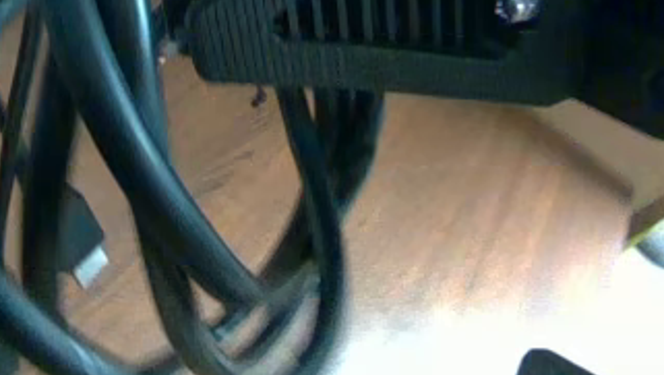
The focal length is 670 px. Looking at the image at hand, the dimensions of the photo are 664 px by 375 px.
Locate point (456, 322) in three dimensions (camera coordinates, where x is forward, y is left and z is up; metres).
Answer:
(0.653, -0.108, -0.121)

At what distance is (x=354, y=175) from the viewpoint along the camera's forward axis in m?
0.15

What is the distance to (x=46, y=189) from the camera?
82 mm

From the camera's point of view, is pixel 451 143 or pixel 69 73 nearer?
pixel 69 73

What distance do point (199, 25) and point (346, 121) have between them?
4.2 cm

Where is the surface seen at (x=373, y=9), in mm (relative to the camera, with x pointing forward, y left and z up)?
(130, -8, 34)

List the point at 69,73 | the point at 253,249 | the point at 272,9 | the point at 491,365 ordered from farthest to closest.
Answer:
the point at 491,365
the point at 253,249
the point at 272,9
the point at 69,73

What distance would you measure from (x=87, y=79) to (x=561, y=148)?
89.0cm

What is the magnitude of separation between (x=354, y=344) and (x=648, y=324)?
73.37 inches

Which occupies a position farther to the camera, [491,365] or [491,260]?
[491,260]

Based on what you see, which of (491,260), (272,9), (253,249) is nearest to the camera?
(272,9)

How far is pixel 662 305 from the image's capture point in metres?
2.28

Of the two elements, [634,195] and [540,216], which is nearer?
[540,216]

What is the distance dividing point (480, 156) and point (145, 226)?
0.76m

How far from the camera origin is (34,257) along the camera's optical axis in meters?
0.08

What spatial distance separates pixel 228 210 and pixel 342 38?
47.6 centimetres

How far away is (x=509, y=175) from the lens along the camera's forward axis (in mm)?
821

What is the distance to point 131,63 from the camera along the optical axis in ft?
0.24

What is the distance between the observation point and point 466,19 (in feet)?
0.45

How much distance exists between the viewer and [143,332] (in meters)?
0.49

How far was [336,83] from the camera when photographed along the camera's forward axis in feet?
0.44

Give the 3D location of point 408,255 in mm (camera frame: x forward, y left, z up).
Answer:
(671, -69, -64)

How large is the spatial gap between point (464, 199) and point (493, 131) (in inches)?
5.45
